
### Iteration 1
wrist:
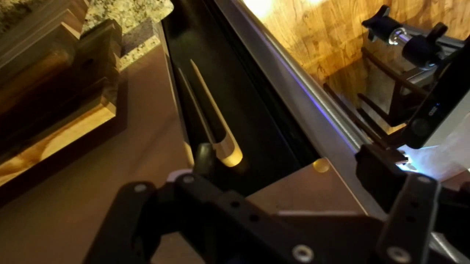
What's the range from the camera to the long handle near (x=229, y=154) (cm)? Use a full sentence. The distance from the camera to the long handle near (x=229, y=154) comes out to 28.8cm.
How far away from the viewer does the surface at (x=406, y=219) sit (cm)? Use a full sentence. Relative to the camera, the surface at (x=406, y=219) sits at a depth of 8.5cm.
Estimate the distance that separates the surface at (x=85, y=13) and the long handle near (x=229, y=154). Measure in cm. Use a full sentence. The real-world distance between the surface at (x=85, y=13) and the long handle near (x=229, y=154) is approximately 31.3cm.
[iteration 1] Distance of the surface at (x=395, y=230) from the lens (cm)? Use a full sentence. The scene depth at the surface at (x=395, y=230) is 7.7cm.
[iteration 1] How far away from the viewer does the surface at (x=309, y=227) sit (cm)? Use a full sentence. The distance from the camera to the surface at (x=309, y=227) comes out to 9.0cm.

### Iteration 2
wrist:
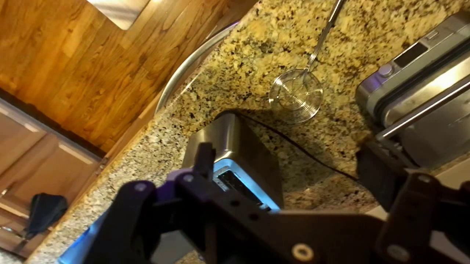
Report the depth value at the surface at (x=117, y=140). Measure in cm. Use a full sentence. From the viewpoint of this photo, the surface at (x=117, y=140) is 208.5cm away.
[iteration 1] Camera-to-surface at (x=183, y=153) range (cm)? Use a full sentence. From the lens, the surface at (x=183, y=153) is about 31.9cm away.
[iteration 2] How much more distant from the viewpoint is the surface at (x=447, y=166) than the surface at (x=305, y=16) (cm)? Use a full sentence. The depth gap between the surface at (x=305, y=16) and the farther surface at (x=447, y=166) is 10.9cm.

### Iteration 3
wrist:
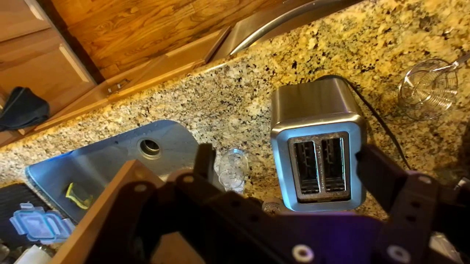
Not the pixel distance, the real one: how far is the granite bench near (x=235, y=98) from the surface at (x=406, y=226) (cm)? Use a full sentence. Measured in 3D, the distance from the granite bench near (x=235, y=98) to the surface at (x=406, y=226) is 67.3cm.
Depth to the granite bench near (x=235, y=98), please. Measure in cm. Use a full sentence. Measured from the camera, the granite bench near (x=235, y=98) is 74.1cm away.
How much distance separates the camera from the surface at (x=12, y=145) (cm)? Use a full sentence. The surface at (x=12, y=145) has a depth from the camera of 98.8cm.
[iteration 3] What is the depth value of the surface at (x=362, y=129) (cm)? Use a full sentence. From where the picture was taken, the surface at (x=362, y=129) is about 51.1cm away.
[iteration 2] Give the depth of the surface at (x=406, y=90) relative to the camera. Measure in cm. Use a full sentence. The camera sees the surface at (x=406, y=90) at a depth of 61.1cm.
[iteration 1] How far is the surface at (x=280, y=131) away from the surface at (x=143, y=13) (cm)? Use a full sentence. The distance of the surface at (x=280, y=131) from the surface at (x=143, y=13) is about 45.0cm.
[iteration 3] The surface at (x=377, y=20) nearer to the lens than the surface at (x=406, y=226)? no
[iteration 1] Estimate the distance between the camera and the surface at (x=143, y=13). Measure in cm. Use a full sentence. Along the camera's viewing axis, the surface at (x=143, y=13) is 58.1cm out.
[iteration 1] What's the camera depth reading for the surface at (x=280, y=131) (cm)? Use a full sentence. The distance from the camera to the surface at (x=280, y=131) comes out to 31.0cm.
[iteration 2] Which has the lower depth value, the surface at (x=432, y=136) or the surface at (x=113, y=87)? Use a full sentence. Comparing the surface at (x=432, y=136) and the surface at (x=113, y=87), the smaller distance from the camera belongs to the surface at (x=432, y=136).
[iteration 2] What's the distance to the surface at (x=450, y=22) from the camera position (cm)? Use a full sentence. The surface at (x=450, y=22) has a depth from the camera of 60.2cm.
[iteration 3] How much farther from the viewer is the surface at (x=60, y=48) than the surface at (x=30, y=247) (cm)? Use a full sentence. The extra depth of the surface at (x=60, y=48) over the surface at (x=30, y=247) is 38.2cm.
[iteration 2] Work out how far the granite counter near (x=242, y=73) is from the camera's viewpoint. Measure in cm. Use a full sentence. The distance from the camera to the granite counter near (x=242, y=73) comes out to 71.3cm.
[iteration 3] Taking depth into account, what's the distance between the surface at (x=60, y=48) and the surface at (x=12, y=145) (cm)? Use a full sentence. The 3D distance between the surface at (x=60, y=48) and the surface at (x=12, y=145) comes to 89.7cm.
